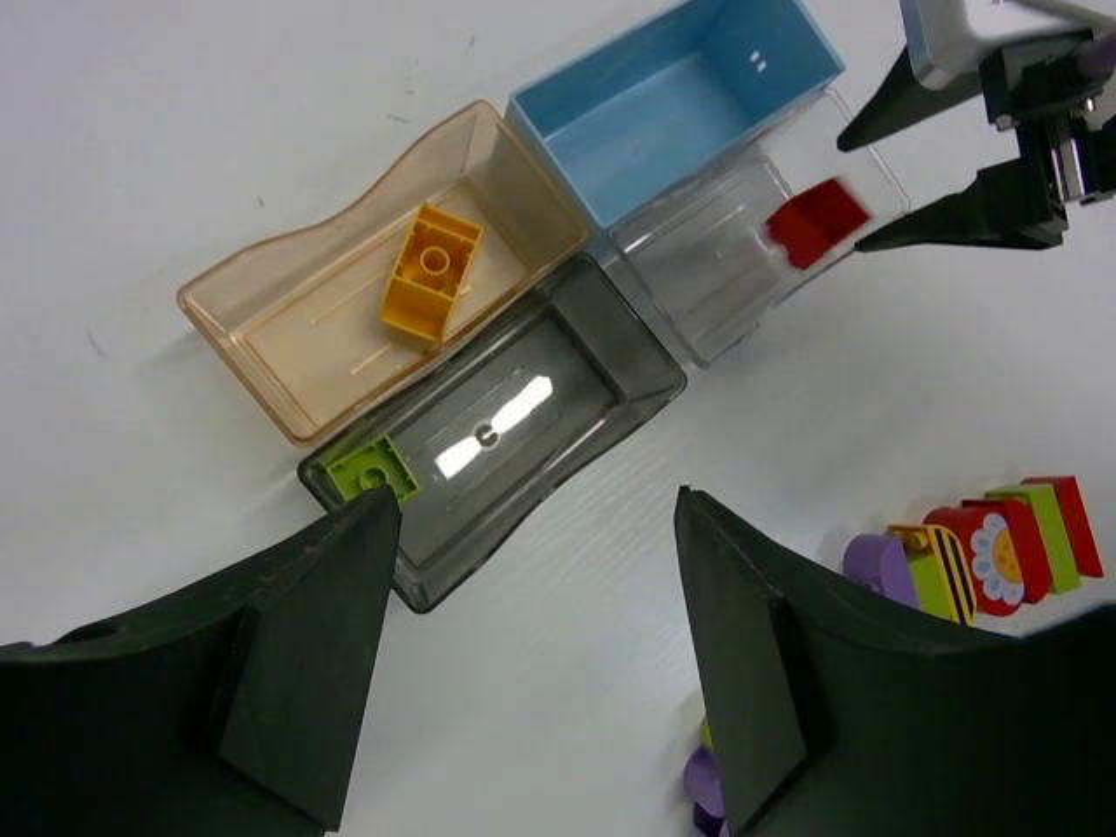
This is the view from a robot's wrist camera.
Compared to the yellow lego at <440, 248>, is the blue bin at <646, 108> down or up on screen?
Options: up | down
up
left or right: which way does the green lego at <1040, 496> go to reach the yellow lego at <440, 248>?
Options: left | right
left
which way does the green lego at <1040, 496> move in the image to get to the blue bin at <646, 108>, up or down?
Options: down | up
up
If the gripper fingers can only open to 80 millimetres, is the yellow lego at <440, 248> narrow enough to fit between them?
Options: Yes | No
Yes
What horizontal direction, left or right, takes the blue bin at <646, 108> to the green lego at <1040, 496> in this picture?
Options: right | left
right
